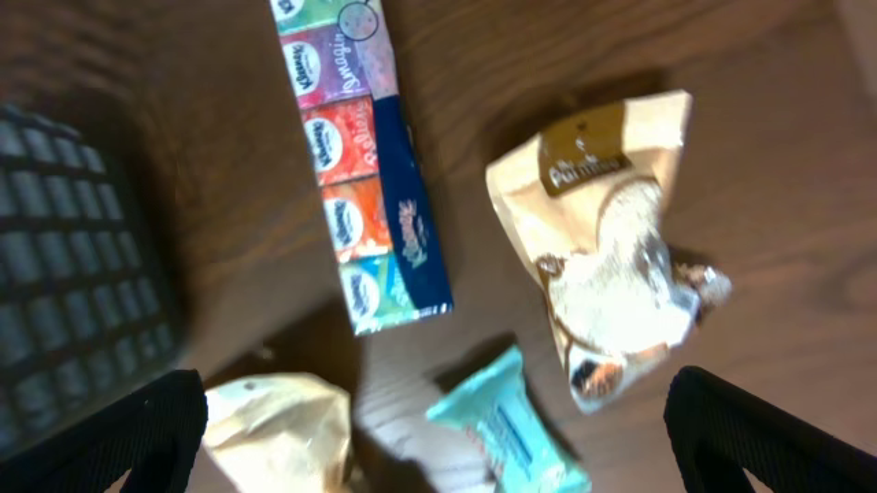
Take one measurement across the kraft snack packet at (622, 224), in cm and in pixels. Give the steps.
Real size ≈ 18.9 cm
Opposite edges: (577, 115), (672, 345)
Size in pixels = √((672 - 577)² + (345 - 115)²) = 249 px
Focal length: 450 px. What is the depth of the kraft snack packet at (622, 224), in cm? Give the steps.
Depth = focal length · real size / size in pixels = 450 · 18.9 / 249 = 34.2 cm
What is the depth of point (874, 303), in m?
0.364
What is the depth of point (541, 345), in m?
0.368
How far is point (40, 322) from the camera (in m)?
0.220
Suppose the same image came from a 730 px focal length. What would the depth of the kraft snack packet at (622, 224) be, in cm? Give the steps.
Depth = focal length · real size / size in pixels = 730 · 18.9 / 249 = 55.4 cm
